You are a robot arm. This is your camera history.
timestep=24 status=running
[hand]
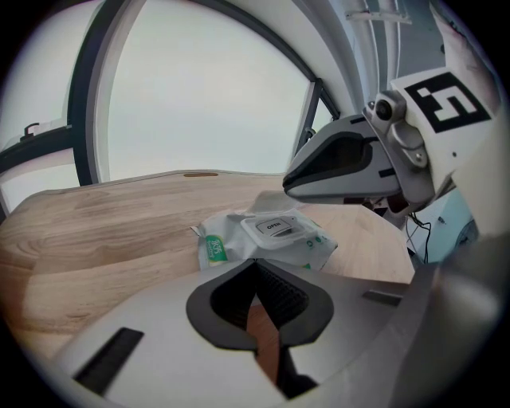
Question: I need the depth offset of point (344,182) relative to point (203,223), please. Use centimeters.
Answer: -5 centimetres.

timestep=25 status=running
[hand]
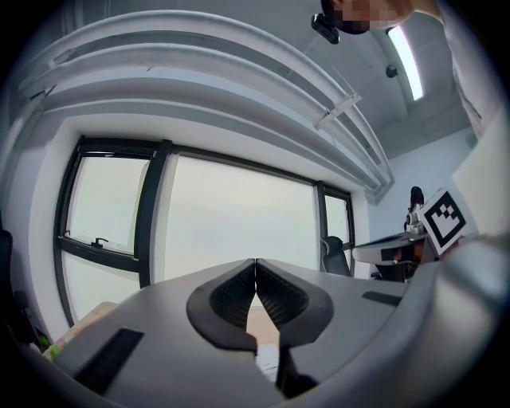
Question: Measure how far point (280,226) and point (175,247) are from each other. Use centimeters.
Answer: 89 centimetres.

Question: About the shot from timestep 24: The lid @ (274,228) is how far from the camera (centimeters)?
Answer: 14 centimetres.

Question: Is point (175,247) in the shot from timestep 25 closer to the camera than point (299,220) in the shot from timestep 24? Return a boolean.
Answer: False

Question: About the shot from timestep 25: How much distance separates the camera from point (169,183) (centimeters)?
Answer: 77 centimetres.

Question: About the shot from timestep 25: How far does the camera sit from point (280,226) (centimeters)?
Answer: 111 centimetres.

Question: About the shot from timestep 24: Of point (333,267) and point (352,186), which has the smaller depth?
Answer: Point (352,186).

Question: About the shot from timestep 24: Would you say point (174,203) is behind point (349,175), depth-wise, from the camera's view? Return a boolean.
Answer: True

